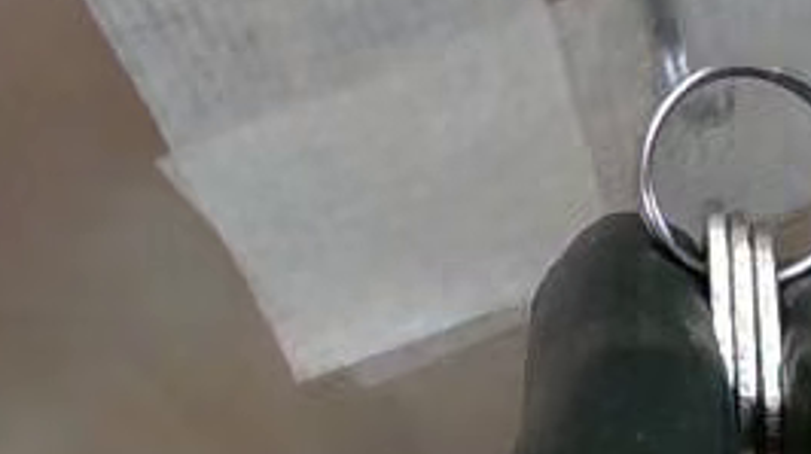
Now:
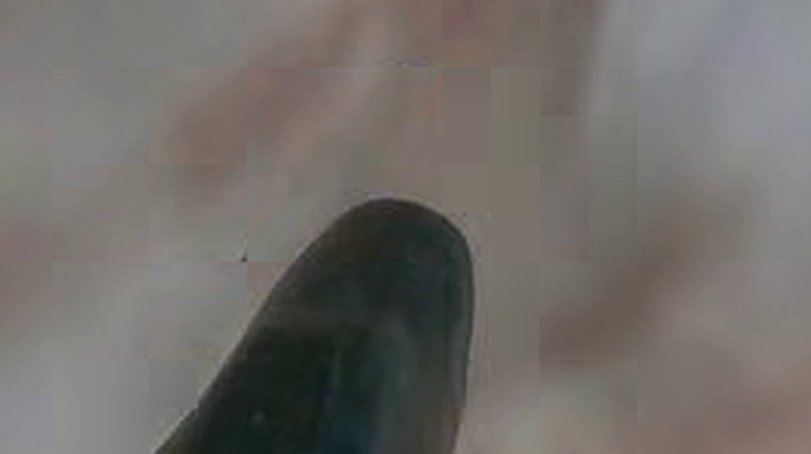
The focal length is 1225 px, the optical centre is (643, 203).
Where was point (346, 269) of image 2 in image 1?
on the gripper
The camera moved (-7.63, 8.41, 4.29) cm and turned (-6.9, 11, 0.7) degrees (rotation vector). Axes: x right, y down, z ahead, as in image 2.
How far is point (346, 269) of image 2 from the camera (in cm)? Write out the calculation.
Match in image 1: it moves with the camera, so can't triangulate
Depth ≈ 8.2 cm
